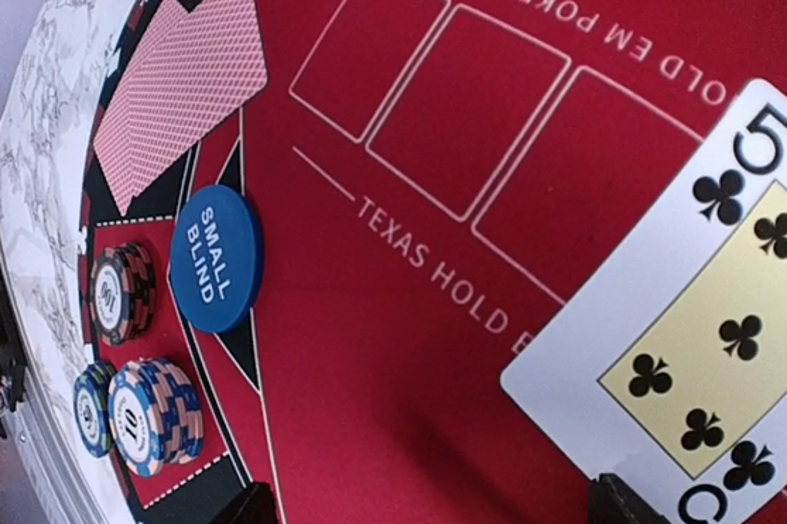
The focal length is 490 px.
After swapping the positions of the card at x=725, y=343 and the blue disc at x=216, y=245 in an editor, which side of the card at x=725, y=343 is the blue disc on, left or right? right
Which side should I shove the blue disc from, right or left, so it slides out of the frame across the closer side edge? right
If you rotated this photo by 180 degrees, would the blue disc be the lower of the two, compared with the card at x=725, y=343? yes
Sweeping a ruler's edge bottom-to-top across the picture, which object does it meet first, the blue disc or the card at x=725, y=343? the card
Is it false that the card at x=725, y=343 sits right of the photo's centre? no
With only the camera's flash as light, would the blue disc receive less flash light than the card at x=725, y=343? yes
